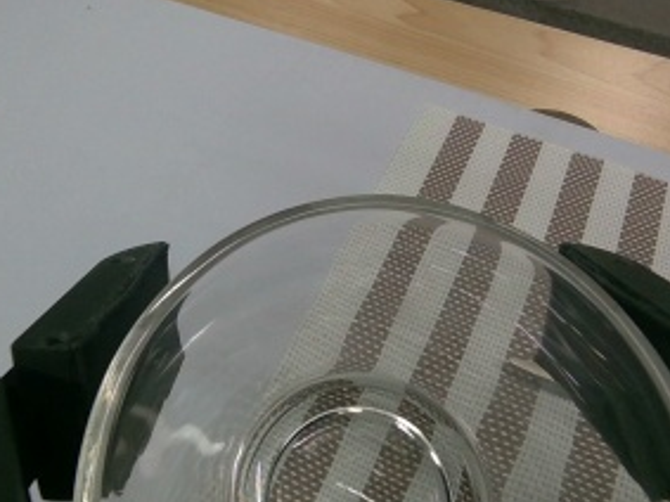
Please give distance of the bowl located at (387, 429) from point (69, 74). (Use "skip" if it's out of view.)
7.9 inches
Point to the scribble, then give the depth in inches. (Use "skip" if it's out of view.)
skip
